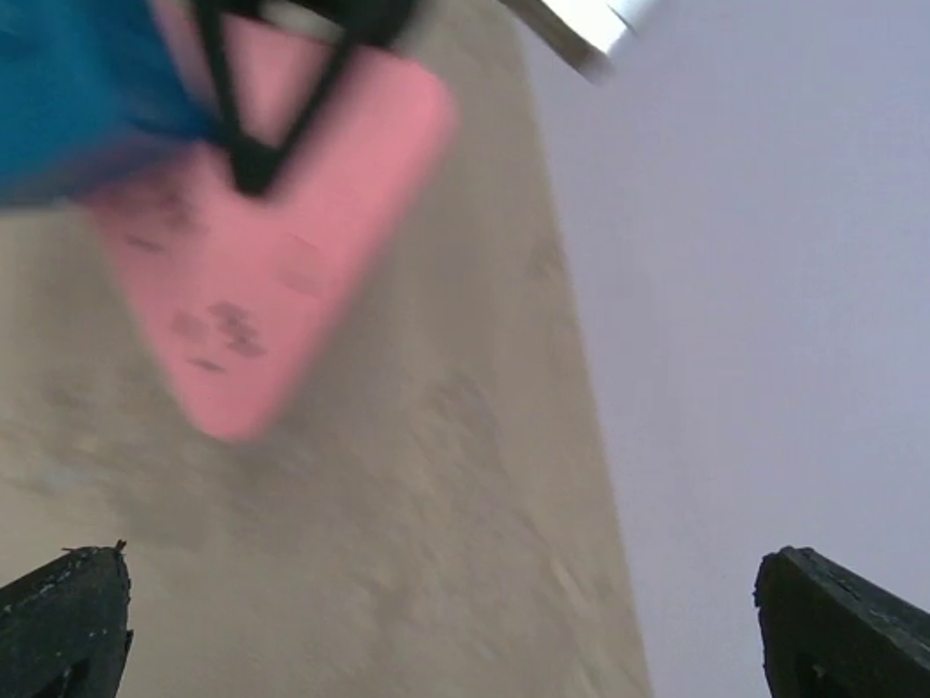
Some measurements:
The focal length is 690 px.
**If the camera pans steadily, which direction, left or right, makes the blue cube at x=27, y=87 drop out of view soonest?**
right

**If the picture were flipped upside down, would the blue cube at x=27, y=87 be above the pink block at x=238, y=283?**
no

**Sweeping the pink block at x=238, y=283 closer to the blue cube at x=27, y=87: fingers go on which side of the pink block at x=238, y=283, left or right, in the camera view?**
right

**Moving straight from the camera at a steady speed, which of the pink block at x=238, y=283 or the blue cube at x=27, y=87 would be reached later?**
the pink block

